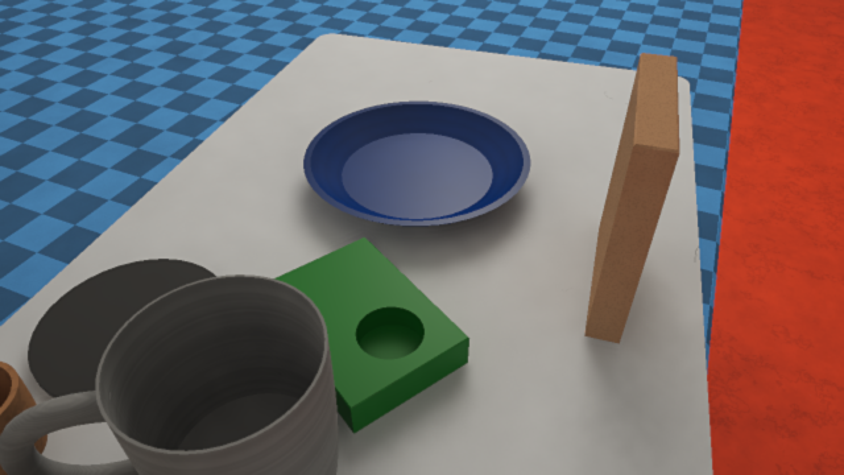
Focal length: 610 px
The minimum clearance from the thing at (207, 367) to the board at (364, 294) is 5 mm.
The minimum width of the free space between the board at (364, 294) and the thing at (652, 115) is 58 mm.
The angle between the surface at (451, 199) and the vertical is 90 degrees.
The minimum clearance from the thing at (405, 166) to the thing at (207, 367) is 103 mm.
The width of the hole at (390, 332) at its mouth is 30 mm.
